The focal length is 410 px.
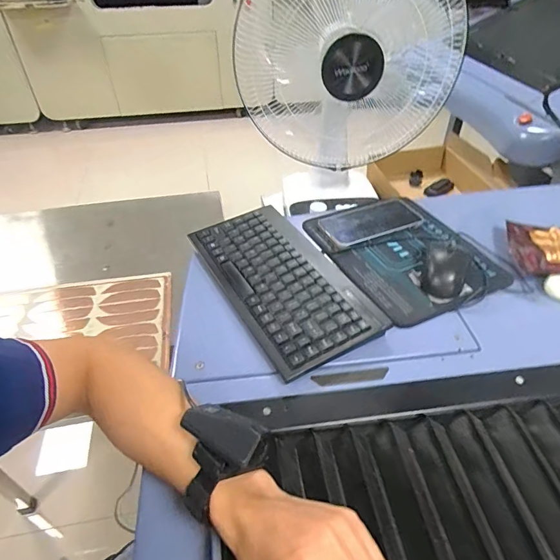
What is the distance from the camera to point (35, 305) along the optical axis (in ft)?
2.943

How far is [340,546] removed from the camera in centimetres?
24.9

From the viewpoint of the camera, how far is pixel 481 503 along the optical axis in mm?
370

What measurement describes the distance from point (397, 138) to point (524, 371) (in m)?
0.677

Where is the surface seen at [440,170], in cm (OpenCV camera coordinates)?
(53.5, -36.5, 135.7)

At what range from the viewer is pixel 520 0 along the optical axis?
181.4 centimetres

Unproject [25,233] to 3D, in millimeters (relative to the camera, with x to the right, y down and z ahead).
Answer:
(-685, -126, 1094)

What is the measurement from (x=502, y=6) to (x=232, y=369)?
2.181 meters

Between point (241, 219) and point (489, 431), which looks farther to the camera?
point (241, 219)

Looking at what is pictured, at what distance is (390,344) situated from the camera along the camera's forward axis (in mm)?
478

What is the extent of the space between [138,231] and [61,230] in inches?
8.05

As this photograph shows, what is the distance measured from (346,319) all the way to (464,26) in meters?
0.727

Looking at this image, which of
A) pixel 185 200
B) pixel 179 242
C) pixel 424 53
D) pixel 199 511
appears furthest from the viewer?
pixel 185 200

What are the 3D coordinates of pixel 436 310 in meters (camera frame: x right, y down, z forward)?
(0.200, 0.038, 0.520)

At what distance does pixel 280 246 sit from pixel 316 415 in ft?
0.819

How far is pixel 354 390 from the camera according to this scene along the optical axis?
43.5 centimetres

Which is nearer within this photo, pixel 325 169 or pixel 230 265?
pixel 230 265

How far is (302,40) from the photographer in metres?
0.970

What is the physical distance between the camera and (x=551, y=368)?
0.458m

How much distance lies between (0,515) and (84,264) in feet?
2.520

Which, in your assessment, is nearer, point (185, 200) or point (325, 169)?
point (325, 169)

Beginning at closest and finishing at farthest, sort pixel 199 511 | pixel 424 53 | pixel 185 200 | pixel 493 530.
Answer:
pixel 199 511 → pixel 493 530 → pixel 424 53 → pixel 185 200

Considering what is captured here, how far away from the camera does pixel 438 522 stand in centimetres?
36.3
